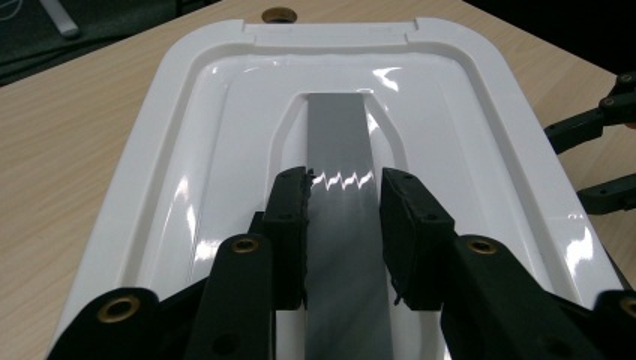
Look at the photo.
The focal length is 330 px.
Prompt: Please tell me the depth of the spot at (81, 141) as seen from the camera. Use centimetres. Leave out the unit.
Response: 31.7

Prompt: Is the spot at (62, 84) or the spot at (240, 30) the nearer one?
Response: spot at (240, 30)

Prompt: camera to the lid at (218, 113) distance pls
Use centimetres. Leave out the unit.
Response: 19.5

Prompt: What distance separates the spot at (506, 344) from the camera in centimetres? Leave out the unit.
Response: 4.8

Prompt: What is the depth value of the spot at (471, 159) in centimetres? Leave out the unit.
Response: 17.9

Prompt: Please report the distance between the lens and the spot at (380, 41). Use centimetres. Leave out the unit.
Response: 22.2

